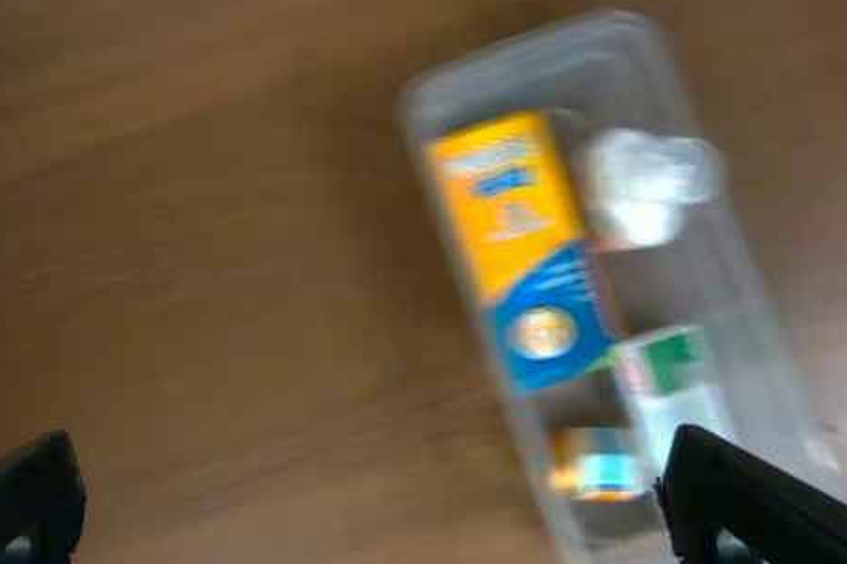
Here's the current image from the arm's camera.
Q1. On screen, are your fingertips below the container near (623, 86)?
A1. Yes.

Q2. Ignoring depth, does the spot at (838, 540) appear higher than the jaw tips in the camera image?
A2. No.

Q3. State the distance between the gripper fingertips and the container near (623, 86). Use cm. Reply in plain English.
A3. The container is located 38.4 cm from the end effector's fingertips.

